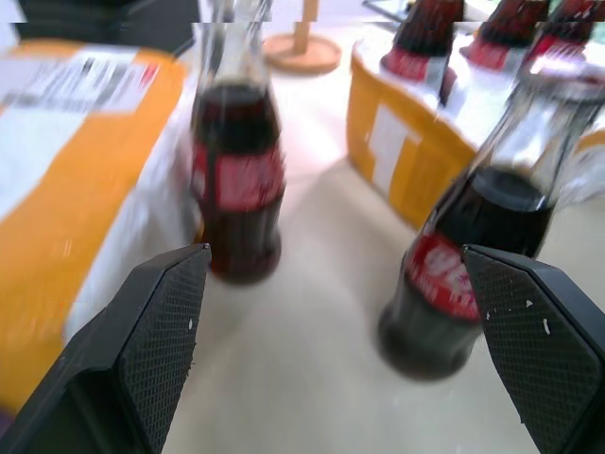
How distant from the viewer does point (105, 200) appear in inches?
6.53

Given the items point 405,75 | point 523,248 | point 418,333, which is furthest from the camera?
point 405,75

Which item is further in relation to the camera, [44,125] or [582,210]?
[582,210]

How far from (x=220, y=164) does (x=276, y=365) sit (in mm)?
123

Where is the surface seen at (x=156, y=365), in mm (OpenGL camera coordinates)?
(-27, -25, -68)

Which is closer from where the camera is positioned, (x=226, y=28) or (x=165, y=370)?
(x=165, y=370)

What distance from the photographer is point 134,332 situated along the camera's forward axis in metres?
0.062

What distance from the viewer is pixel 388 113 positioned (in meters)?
0.282

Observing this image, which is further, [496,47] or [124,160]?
[496,47]

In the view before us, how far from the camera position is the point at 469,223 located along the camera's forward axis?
0.495 feet

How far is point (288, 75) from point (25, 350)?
458mm

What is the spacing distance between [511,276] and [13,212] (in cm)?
19.2

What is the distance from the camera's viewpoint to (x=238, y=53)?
0.178 meters

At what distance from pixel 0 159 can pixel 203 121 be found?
107 mm

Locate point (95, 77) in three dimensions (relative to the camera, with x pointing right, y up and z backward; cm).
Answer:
(-14.1, 10.3, -25.0)

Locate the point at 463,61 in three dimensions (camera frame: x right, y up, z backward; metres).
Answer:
(0.144, 0.150, -0.330)

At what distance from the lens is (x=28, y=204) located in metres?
0.165

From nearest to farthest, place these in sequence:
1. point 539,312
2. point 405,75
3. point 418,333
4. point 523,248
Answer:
1. point 539,312
2. point 523,248
3. point 418,333
4. point 405,75

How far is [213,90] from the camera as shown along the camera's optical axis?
183mm

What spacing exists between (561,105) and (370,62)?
0.207m

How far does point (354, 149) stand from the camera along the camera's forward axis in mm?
347

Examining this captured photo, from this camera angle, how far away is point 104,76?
251 mm

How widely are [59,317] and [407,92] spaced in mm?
245
